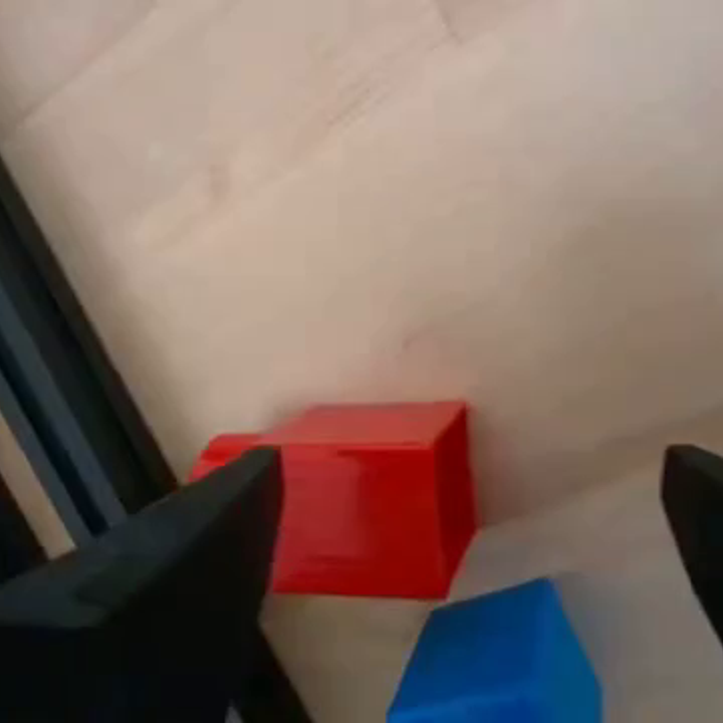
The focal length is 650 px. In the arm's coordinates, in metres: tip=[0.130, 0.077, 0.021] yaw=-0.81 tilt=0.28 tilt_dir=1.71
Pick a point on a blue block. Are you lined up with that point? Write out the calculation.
Blue block: at (483, 653)
Going straight down, the gripper lands at: (490, 426)
Gap right in the picture ≈ 0.002 m
Gap up in the picture ≈ -0.042 m
Picture right, in the arm's axes = (cos(yaw), sin(yaw)) = (cos(-0.81), sin(-0.81)) = (0.689, -0.724)
Picture up, in the arm's axes = (-sin(yaw), cos(yaw)) = (0.724, 0.689)
Move = gap right · picture right + gap up · picture up = 0.002 · (0.689, -0.724) + (-0.042) · (0.724, 0.689) = (-0.029, -0.030) m
New position = tip + move = (0.130, 0.077) + (-0.029, -0.030) = (0.101, 0.047) m
Distance to move = √((-0.029)² + (-0.030)²) = 0.042 m
Lined up (within 0.02 m)? 0.042 ≥ 0.02, so no
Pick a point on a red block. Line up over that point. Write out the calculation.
Red block: at (352, 499)
Going straight down, the gripper lands at: (490, 426)
Gap right in the picture ≈ -0.022 m
Gap up in the picture ≈ -0.007 m
Picture right, in the arm's axes = (cos(yaw), sin(yaw)) = (cos(-0.81), sin(-0.81)) = (0.689, -0.724)
Picture up, in the arm's axes = (-sin(yaw), cos(yaw)) = (0.724, 0.689)
Move = gap right · picture right + gap up · picture up = -0.022 · (0.689, -0.724) + (-0.007) · (0.724, 0.689) = (-0.020, 0.011) m
New position = tip + move = (0.130, 0.077) + (-0.020, 0.011) = (0.110, 0.088) m
Distance to move = √((-0.020)² + 0.011²) = 0.023 m
Lined up already (within 0.02 m)? 0.023 ≥ 0.02, so no
